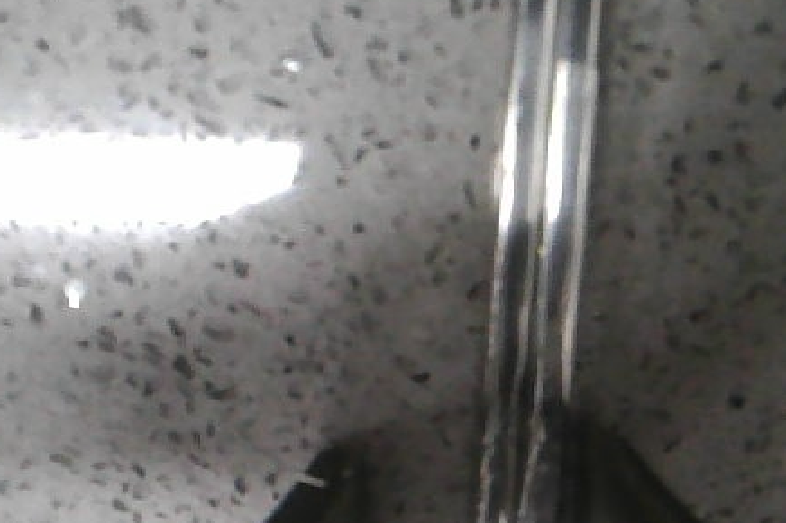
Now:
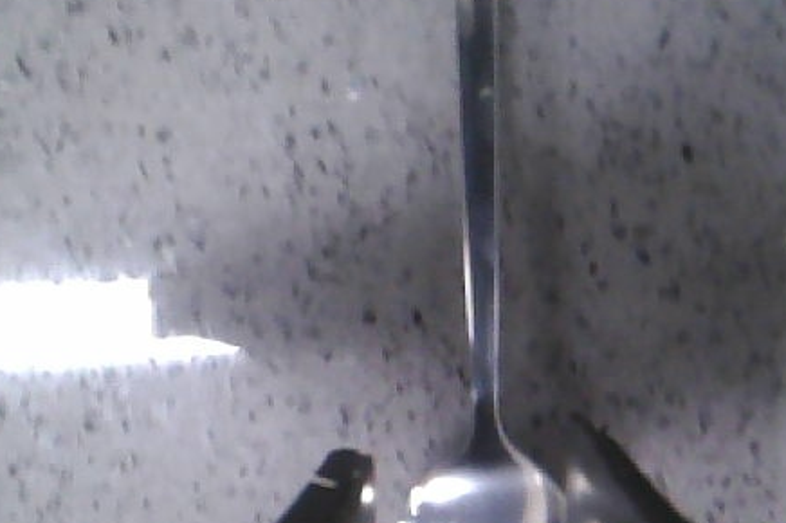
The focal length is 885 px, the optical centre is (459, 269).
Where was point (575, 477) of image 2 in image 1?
on the gripper
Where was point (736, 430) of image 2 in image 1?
out of view
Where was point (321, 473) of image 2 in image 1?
on the gripper
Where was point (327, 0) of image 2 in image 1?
out of view
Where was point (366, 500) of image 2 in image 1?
on the gripper
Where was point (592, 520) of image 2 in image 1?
on the gripper
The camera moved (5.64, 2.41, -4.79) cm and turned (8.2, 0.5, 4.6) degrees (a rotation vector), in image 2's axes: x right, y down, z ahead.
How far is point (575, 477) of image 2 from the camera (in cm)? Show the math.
Match in image 1: it moves with the camera, so can't triangulate
Estimated depth ≈ 10.6 cm
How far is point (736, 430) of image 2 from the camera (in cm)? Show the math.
Match in image 1: out of view, so can't triangulate
Estimated depth ≈ 17.8 cm
